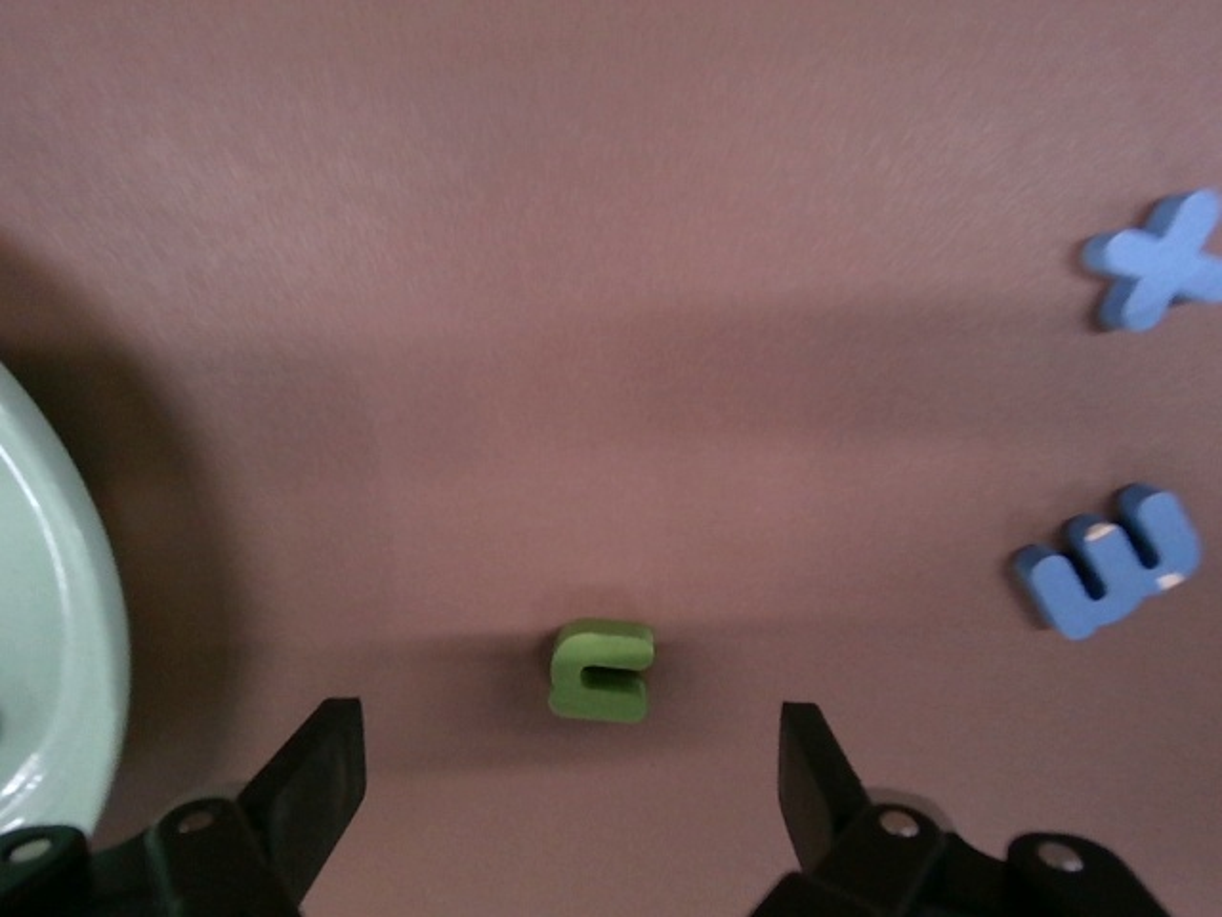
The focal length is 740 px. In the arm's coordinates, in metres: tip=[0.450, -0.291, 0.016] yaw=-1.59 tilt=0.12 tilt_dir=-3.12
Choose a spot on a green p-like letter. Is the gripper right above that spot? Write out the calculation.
Green p-like letter: at (600, 654)
Where the gripper would land: (573, 712)
Gap right in the picture ≈ 0.007 m
Gap up in the picture ≈ 0.015 m
Picture right, in the arm's axes = (cos(yaw), sin(yaw)) = (cos(-1.59), sin(-1.59)) = (-0.019, -1.000)
Picture up, in the arm's axes = (-sin(yaw), cos(yaw)) = (1.000, -0.019)
Move = gap right × picture right + gap up × picture up = 0.007 × (-0.019, -1.000) + 0.015 × (1.000, -0.019) = (0.015, -0.007) m
Goal = tip + move = (0.450, -0.291) + (0.015, -0.007) = (0.465, -0.298) m
Length of the move = √(0.015² + (-0.007)²) = 0.017 m
Lined up (within 0.02 m)? 0.017 < 0.02, so yes
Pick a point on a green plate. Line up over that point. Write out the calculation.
Green plate: at (44, 793)
Where the gripper would land: (573, 712)
Gap right in the picture ≈ -0.129 m
Gap up in the picture ≈ -0.016 m
Picture right, in the arm's axes = (cos(yaw), sin(yaw)) = (cos(-1.59), sin(-1.59)) = (-0.019, -1.000)
Picture up, in the arm's axes = (-sin(yaw), cos(yaw)) = (1.000, -0.019)
Move = gap right × picture right + gap up × picture up = -0.129 × (-0.019, -1.000) + (-0.016) × (1.000, -0.019) = (-0.014, 0.129) m
Goal = tip + move = (0.450, -0.291) + (-0.014, 0.129) = (0.436, -0.162) m
Length of the move = √((-0.014)² + 0.129²) = 0.130 m
Lined up already (within 0.02 m)? 0.130 ≥ 0.02, so no
